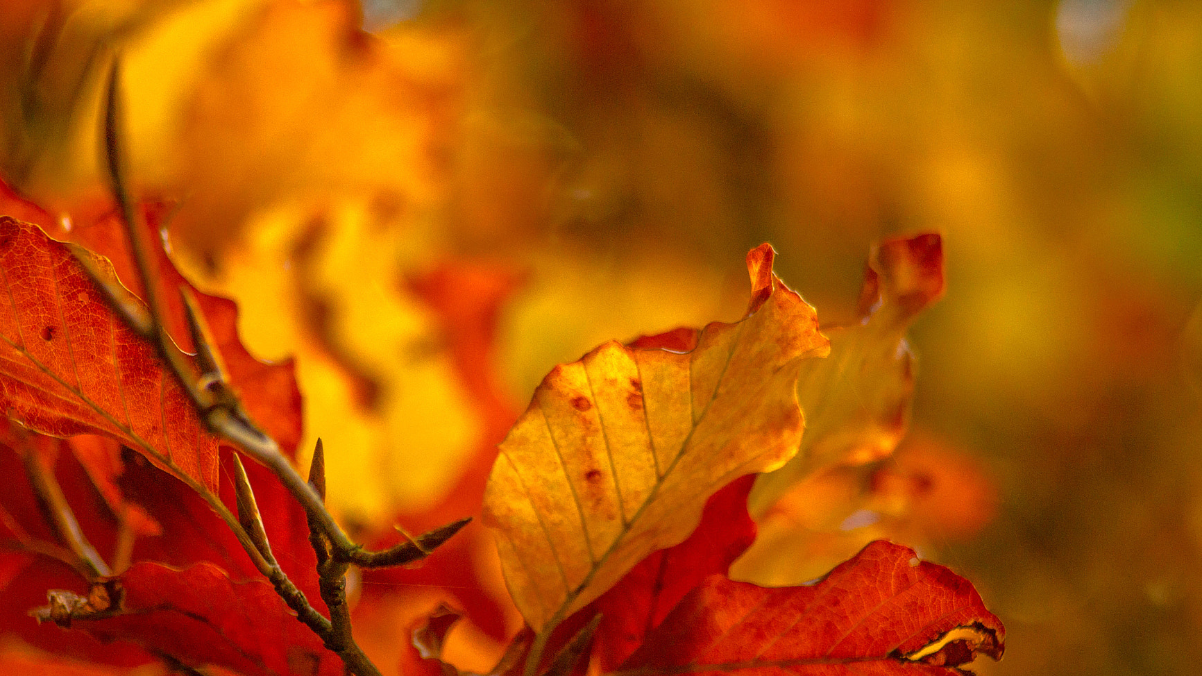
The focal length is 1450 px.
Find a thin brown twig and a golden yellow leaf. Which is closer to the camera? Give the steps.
Thin brown twig: pixel (62, 514), depth: about 28.4 cm
Golden yellow leaf: pixel (642, 446), depth: about 22.4 cm
Comparison: 22.4 < 28.4
Closer: golden yellow leaf
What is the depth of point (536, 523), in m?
0.228
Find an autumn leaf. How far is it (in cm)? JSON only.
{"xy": [22, 334], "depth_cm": 21.8}
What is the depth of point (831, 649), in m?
0.236
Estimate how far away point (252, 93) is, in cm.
39.4
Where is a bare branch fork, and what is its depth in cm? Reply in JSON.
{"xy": [320, 522], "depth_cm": 20.0}
